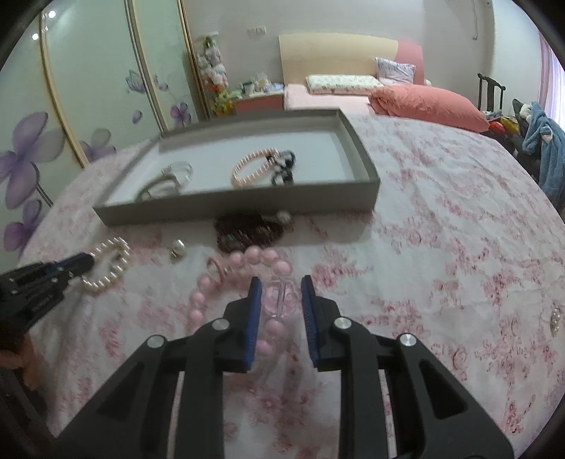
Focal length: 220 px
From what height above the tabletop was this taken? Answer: around 5.3 inches
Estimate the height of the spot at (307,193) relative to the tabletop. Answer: around 1.0 inches
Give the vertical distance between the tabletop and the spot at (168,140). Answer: around 0.6 inches
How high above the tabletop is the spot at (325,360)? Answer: around 2.2 inches
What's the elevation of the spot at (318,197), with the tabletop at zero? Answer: around 0.8 inches
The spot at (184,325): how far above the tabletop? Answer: around 0.0 inches
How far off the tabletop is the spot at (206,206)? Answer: around 0.7 inches
